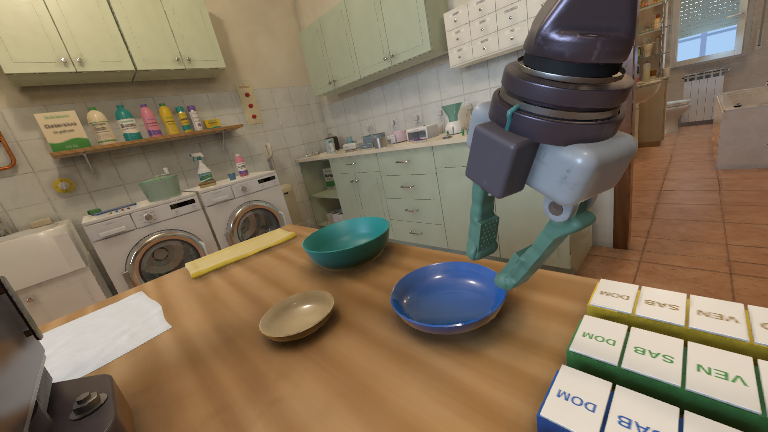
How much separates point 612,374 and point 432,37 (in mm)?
2179

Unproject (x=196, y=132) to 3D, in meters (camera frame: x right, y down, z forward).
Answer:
(-1.478, -0.658, 2.356)

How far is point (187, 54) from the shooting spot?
224.9cm

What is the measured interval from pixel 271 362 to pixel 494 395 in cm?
24.1

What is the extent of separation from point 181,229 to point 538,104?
2.393 metres

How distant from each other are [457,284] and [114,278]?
88.77 inches

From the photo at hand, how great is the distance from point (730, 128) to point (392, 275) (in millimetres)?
3828

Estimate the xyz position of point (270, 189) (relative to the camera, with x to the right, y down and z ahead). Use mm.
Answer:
(-941, -220, 2477)

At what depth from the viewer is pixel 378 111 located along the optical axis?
9.339 feet

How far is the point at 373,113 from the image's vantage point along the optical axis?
2.900m

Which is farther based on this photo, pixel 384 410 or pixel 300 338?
pixel 300 338

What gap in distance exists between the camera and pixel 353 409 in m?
0.263

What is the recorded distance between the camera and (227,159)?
276.7 cm

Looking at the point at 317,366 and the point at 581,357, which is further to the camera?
the point at 317,366

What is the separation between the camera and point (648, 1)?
3.742 m

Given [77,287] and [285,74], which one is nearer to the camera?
[77,287]

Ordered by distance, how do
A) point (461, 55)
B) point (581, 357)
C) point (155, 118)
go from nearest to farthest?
point (581, 357)
point (461, 55)
point (155, 118)

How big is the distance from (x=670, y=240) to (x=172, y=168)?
3.613 meters

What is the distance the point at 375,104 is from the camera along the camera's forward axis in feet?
9.323

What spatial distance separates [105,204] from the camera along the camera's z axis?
7.242 ft

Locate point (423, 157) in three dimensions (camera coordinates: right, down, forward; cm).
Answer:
(27.0, -40.0, 204.6)

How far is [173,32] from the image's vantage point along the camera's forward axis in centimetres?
218.1

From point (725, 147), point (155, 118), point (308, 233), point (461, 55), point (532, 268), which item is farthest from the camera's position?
point (725, 147)
